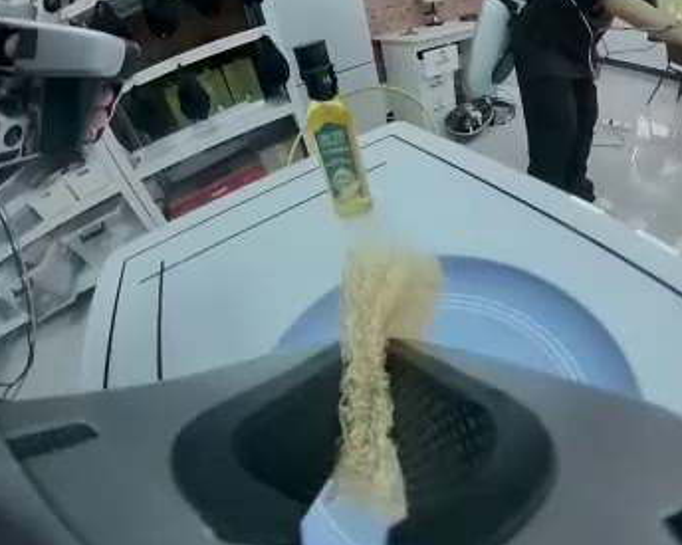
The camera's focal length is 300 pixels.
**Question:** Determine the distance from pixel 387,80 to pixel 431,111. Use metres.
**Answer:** Approximately 0.47 metres.

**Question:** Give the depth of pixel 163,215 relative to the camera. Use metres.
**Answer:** Approximately 1.67 metres.

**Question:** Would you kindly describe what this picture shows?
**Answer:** A gripper is over a white table with a blue round plate, a crinkly pale yellow block and a bottle of yellow liquid, with shelves, a white desk and a dark-clothed figure in the background.

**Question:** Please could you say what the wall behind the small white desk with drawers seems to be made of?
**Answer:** It seems to be made of reddish brick, or a covering that looks like brick.

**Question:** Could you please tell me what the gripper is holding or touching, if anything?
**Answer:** It appears to be holding a pale yellow, crinkly block that looks like dried instant noodles.

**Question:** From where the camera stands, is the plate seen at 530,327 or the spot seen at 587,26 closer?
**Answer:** The plate.

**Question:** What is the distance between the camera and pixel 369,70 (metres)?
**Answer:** Approximately 1.50 metres.

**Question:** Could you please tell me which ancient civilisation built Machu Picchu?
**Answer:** The Inca

